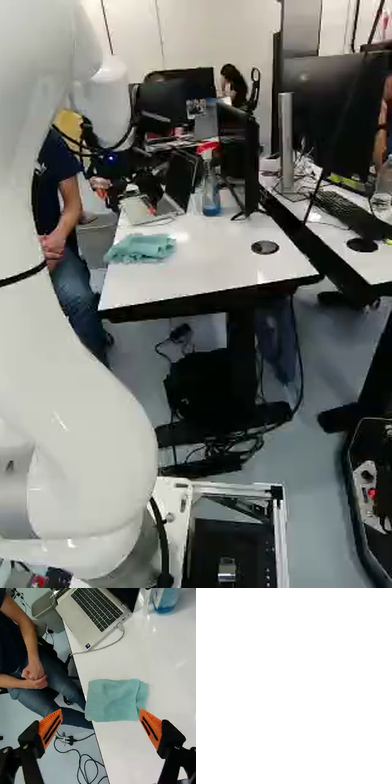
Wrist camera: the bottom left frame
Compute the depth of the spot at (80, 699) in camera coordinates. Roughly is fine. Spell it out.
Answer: Seventy-two centimetres
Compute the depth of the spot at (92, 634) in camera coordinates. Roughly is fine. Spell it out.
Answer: Forty centimetres
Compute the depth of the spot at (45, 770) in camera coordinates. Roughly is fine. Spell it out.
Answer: One hundred twenty-seven centimetres
